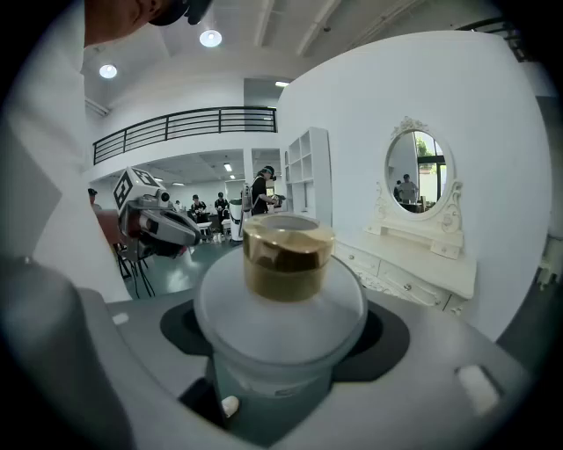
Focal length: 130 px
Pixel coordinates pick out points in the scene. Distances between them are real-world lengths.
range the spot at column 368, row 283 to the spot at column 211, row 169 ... 5.49m
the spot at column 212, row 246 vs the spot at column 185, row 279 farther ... the spot at column 212, row 246
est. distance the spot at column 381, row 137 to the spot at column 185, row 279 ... 2.95m
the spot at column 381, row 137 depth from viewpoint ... 0.82m
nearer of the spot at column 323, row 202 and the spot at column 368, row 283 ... the spot at column 368, row 283
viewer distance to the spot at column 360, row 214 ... 1.24m
